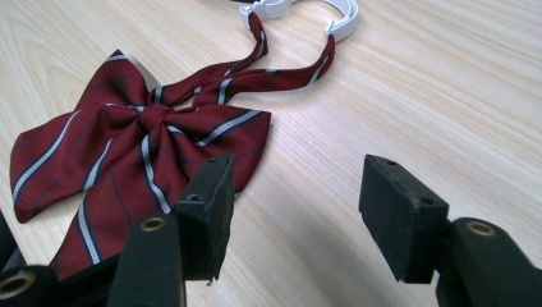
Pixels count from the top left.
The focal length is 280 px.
Which border of the image, left or right, is farther from the central knot?

right

If this picture were projected onto a translucent screen, which side would the central knot be on for someone watching from behind it: right or left?

right

